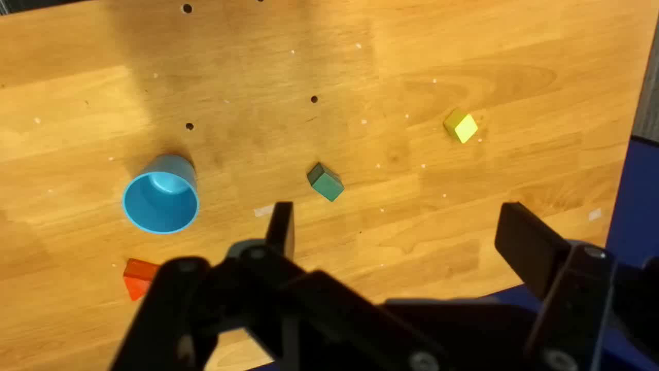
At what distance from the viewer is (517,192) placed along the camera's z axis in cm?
63.0

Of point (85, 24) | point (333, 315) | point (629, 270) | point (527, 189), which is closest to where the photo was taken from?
point (333, 315)

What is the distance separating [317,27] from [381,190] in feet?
0.805

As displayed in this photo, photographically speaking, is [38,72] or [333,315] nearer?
[333,315]

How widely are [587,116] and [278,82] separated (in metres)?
0.484

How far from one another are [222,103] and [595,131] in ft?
1.894

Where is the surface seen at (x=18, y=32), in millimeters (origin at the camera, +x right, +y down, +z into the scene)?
(-330, -164, 399)

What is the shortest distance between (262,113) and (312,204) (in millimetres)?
151

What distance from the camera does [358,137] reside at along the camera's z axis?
1.715 feet

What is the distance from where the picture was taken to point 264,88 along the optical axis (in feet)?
1.531

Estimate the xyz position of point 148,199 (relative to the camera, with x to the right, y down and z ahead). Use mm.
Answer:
(-228, 15, 469)

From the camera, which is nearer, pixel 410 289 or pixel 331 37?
pixel 331 37

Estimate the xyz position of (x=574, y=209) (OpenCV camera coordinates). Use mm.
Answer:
(431, 39, 671)

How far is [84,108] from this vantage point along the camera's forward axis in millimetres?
442

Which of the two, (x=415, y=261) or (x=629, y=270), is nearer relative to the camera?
(x=629, y=270)

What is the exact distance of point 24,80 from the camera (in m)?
0.418

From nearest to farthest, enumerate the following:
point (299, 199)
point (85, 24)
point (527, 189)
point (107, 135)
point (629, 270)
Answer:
point (629, 270) → point (85, 24) → point (107, 135) → point (299, 199) → point (527, 189)

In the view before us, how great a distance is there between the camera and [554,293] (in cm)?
9.1

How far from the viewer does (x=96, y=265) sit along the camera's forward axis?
0.522m

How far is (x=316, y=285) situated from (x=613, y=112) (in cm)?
69.4

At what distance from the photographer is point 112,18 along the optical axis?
410 mm

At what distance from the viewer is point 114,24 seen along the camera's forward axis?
41.3 centimetres

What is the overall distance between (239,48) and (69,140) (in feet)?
0.758
